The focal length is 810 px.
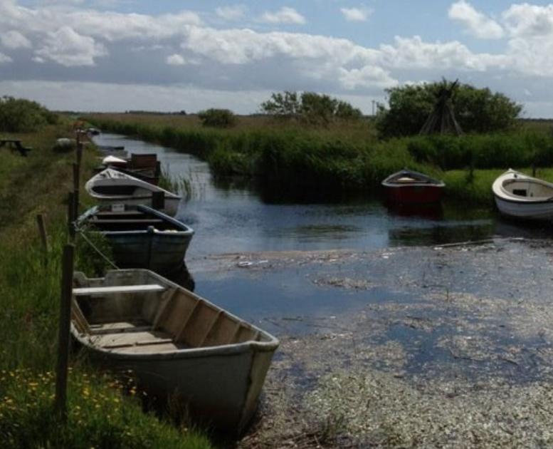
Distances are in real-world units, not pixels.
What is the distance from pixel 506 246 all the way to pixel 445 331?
30.3 ft

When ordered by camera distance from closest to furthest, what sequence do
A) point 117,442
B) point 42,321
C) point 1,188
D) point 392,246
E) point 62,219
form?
point 117,442, point 42,321, point 62,219, point 392,246, point 1,188

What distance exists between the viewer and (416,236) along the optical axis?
2306 centimetres

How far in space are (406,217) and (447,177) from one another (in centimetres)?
613

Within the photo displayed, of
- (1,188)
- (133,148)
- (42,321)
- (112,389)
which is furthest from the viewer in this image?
(133,148)

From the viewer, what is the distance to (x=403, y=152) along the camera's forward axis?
36.4 meters

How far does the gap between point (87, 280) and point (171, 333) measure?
1.92 metres

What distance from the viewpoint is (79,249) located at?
45.2 ft

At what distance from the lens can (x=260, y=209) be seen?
97.1 feet

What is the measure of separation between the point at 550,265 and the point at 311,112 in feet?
107

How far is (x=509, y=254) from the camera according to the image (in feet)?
64.4

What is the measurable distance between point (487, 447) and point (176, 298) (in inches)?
179

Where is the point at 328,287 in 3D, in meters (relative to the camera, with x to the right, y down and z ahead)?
(1.00, 1.21, 15.55)

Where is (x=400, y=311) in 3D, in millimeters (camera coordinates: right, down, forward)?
(2082, 1466, 13578)

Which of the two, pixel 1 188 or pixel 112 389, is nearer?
pixel 112 389

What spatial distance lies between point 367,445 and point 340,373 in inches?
87.0

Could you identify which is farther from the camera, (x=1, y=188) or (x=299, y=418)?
(x=1, y=188)

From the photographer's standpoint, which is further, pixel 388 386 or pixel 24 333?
pixel 388 386

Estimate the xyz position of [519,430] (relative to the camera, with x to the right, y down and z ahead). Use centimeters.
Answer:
(253, 214, 842)

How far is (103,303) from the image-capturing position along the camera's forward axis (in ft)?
36.0

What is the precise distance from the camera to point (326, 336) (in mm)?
11945

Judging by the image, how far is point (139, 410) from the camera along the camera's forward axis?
6793 mm

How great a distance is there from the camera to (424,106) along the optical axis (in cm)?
4406
